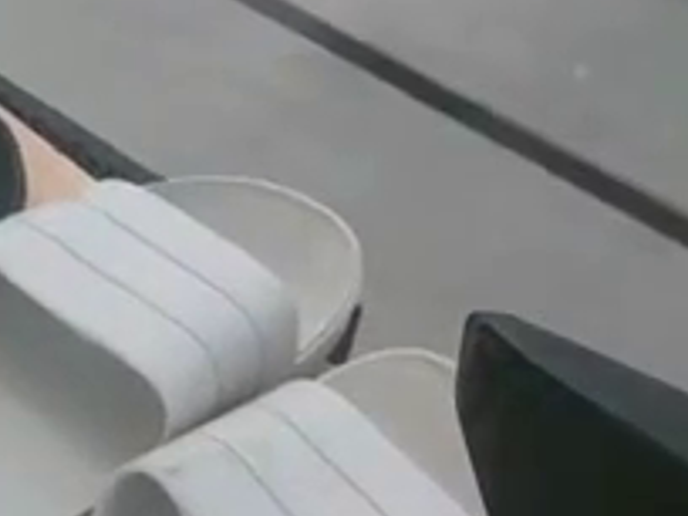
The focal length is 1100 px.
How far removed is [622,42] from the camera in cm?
244.1

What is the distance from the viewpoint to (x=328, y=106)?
6.944 feet

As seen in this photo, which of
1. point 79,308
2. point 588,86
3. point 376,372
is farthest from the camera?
point 588,86

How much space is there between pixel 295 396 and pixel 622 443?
0.769ft

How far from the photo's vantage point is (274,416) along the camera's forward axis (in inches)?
12.07

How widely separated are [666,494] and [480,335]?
0.029m

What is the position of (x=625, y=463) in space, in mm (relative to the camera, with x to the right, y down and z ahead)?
(20, 15, 89)

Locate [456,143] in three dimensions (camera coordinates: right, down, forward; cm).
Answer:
(19.5, -21.3, 211.0)

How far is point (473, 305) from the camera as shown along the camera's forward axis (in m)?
1.829

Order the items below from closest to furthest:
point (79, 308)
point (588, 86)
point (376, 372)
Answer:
point (79, 308) → point (376, 372) → point (588, 86)

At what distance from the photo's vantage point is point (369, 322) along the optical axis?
176.0 cm

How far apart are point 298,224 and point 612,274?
1601mm

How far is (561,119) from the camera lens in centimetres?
221.7

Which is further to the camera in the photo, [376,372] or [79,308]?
[376,372]

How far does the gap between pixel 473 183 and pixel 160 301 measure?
1738mm

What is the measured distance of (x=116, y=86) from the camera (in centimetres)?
204.5

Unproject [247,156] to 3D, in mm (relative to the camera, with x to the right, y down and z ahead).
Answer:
(-174, -181, 1974)

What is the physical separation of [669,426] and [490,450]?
2.3 centimetres

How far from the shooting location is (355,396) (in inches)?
13.15

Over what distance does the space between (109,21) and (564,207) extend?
3.084 ft

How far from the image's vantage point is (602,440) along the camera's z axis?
0.091 m

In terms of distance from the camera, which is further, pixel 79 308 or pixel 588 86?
pixel 588 86
